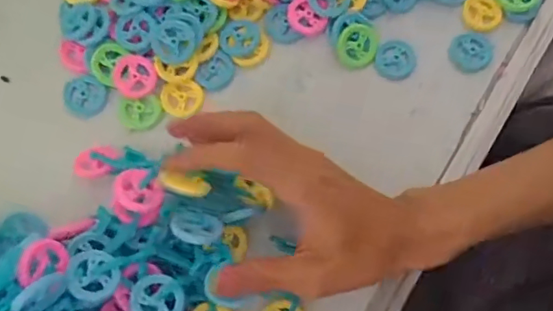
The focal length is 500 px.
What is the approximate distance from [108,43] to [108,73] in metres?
0.02

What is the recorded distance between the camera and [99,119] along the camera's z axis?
0.34 m

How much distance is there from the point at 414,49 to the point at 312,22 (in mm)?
77

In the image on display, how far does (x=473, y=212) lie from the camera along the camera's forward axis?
308 millimetres

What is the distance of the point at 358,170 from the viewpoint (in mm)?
363

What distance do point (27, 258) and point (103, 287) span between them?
0.140ft

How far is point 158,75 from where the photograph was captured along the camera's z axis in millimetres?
347

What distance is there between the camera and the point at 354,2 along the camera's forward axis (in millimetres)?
376

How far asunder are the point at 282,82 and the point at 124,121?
11.6 cm

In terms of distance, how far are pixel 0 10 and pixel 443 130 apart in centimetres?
33.2

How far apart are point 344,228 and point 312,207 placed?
0.02m

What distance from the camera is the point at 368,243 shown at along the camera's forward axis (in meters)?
0.29

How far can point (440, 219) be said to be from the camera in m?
0.30

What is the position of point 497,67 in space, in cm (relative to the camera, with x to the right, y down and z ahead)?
(16.1, -6.5, 38.8)

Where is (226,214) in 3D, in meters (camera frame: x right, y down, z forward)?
(-0.031, 0.036, 0.305)

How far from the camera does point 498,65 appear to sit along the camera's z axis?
38.8cm

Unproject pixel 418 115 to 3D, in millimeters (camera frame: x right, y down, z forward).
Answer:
(101, -29, 373)

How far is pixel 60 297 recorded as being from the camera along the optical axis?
257 mm

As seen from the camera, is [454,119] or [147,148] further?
[454,119]
